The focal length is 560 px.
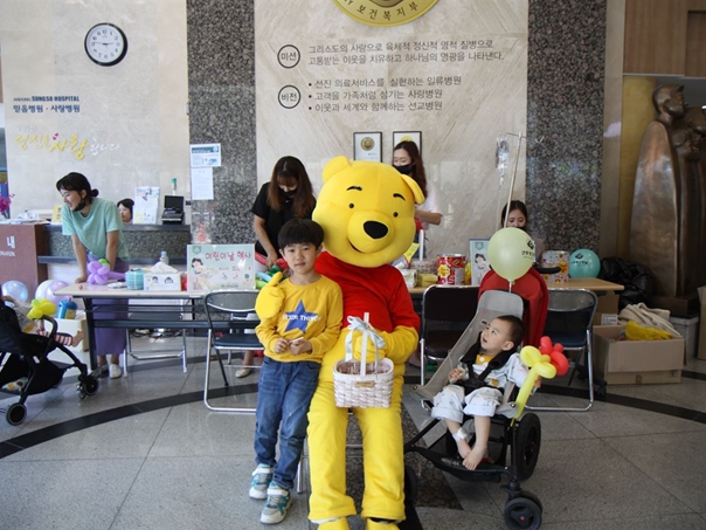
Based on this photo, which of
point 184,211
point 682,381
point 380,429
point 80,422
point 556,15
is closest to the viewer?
point 380,429

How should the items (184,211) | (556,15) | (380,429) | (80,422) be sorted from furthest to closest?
(184,211)
(556,15)
(80,422)
(380,429)

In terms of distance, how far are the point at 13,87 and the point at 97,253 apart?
3974 millimetres

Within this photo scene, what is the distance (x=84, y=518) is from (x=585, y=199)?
15.6 feet

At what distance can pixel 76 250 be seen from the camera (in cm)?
413

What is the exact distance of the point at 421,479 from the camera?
2.65m

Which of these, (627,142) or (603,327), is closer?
(603,327)

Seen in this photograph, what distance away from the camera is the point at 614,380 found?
3979mm

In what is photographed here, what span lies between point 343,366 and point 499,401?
722mm

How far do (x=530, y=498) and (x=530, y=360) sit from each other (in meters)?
0.53

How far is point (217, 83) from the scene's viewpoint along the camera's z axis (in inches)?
205

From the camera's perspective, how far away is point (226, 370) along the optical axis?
444cm

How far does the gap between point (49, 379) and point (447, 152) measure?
12.4 feet

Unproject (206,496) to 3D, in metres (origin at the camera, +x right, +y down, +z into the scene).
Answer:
(-0.66, 1.03, 2.48)

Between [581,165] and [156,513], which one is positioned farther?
[581,165]

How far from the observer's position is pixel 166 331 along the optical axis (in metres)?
5.64

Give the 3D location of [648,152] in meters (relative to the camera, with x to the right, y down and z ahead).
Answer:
(2.74, -1.04, 5.24)

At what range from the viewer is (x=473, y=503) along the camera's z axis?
2443 mm

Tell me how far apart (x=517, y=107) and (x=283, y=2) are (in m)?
2.37

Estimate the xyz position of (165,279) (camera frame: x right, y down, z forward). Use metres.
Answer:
(-1.29, 0.10, 3.80)

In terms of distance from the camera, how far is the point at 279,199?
12.1 feet

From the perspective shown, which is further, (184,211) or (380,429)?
(184,211)

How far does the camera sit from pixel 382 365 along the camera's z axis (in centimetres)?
207
